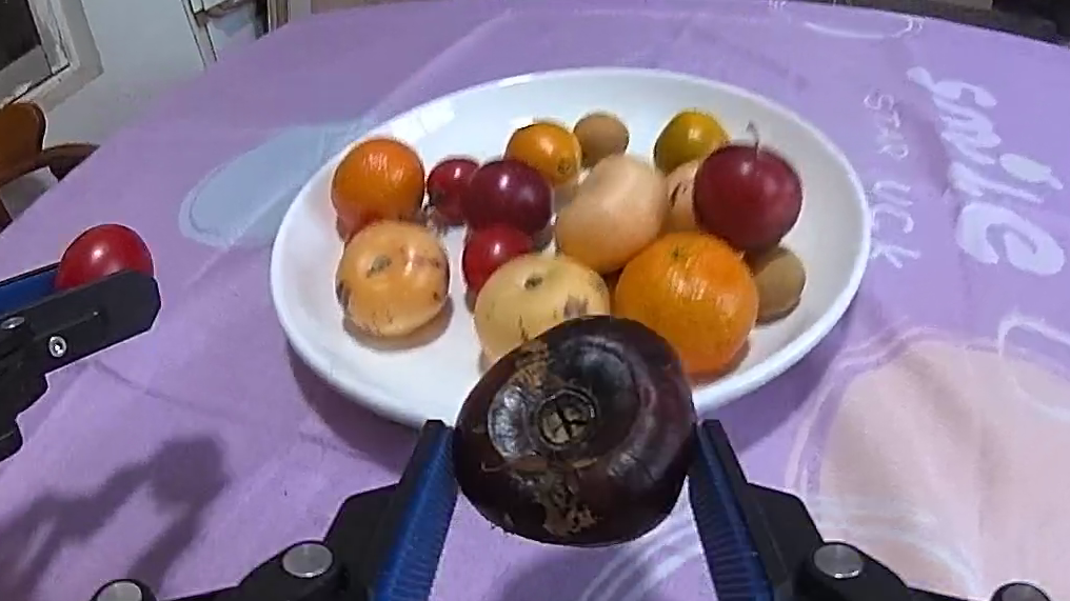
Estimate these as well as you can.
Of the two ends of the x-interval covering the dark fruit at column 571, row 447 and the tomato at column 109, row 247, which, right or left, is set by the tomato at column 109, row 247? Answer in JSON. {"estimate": "left"}
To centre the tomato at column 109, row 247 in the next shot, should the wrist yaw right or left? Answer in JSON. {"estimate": "left"}
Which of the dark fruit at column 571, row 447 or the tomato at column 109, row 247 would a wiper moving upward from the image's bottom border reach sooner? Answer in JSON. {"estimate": "the dark fruit"}
